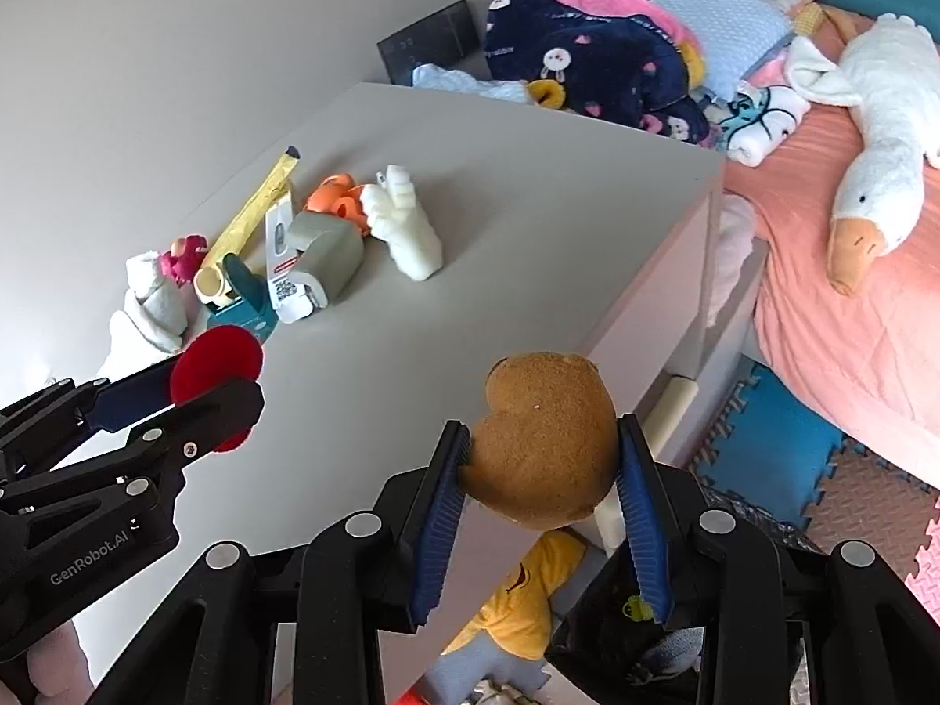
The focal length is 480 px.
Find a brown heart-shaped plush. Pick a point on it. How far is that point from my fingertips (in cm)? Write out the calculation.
Where the fingertips would meet: at (545, 445), depth ≈ 12.9 cm
Brown heart-shaped plush: at (543, 459), depth ≈ 10.3 cm
Ahead = object depth − fingertip depth = 10.3 − 12.9 = -2.6 cm
Right of the fingertips ≈ -0.1 cm
Down from the fingertips ≈ -0.4 cm
Total distance = √(ahead² + right² + down²) = √((-2.6)² + (-0.1)² + (-0.4)²) = 2.6 cm
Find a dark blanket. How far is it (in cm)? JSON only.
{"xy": [621, 70], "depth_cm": 52.2}
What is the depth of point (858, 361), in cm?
68.6
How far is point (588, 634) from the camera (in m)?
0.672
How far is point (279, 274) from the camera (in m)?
0.300
